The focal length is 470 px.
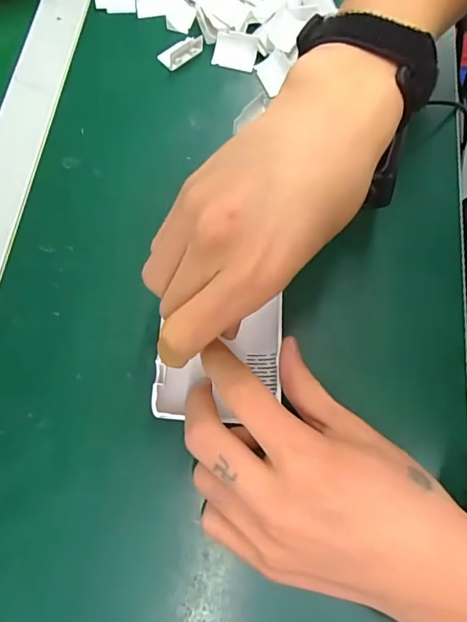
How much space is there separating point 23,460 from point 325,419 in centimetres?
17.2

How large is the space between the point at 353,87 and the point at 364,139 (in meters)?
0.025

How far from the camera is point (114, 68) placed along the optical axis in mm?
345

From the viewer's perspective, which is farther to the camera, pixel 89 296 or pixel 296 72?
pixel 89 296

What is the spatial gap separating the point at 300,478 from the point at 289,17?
0.331 metres

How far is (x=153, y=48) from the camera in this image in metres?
0.350

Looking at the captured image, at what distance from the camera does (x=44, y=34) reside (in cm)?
35.0

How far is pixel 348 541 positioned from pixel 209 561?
0.093m

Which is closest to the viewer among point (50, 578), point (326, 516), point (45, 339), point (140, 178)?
point (326, 516)

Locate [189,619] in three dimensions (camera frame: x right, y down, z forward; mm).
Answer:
(-25, 158, 251)

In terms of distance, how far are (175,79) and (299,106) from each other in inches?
7.14

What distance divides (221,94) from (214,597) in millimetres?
330

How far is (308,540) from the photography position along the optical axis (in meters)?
0.204

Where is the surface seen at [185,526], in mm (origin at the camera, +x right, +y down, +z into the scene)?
(-28, 117, 263)

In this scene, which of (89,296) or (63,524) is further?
(89,296)

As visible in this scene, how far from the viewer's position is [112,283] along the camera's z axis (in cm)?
29.9

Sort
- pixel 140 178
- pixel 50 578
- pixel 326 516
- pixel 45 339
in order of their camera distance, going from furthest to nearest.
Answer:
pixel 140 178 → pixel 45 339 → pixel 50 578 → pixel 326 516

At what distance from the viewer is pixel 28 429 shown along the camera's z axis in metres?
0.271

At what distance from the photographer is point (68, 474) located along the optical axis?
267 millimetres

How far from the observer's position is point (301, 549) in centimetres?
20.6

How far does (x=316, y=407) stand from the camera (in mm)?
245

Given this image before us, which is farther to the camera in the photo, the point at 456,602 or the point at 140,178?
the point at 140,178

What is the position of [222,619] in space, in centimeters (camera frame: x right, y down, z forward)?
(-0.8, 15.8, 25.2)
